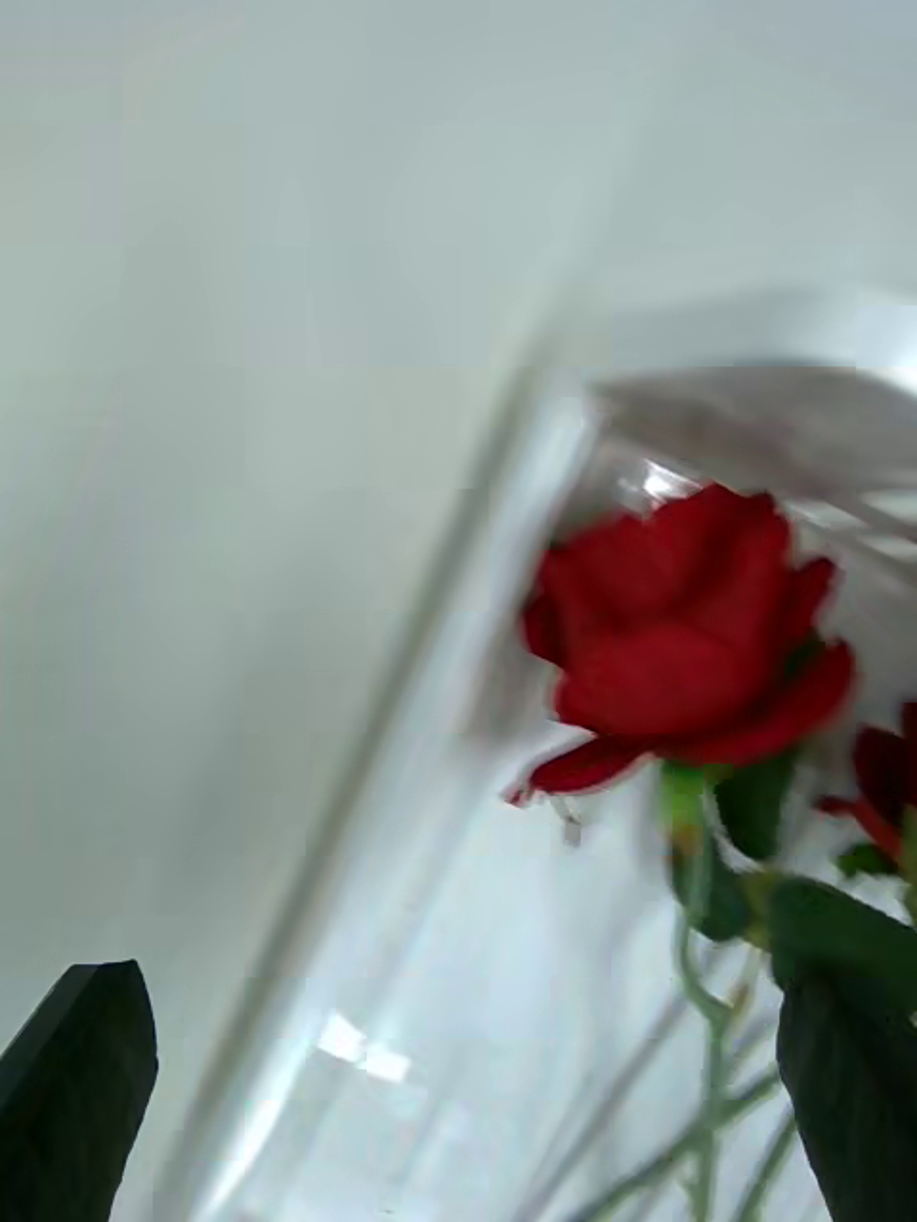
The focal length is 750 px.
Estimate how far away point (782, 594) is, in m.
0.211
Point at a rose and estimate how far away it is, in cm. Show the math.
Position in the image: (679, 640)
Endpoints: (643, 516), (686, 763)
Size in pixels = sqrt((686 - 643)**2 + (763 - 516)**2) = 251 px
Real size ~ 7.4 cm
Distance = focal length * real size / size in pixels = 750 * 7.4 / 251 = 22.1 cm
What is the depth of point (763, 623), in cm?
20.7
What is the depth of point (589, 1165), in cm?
28.6
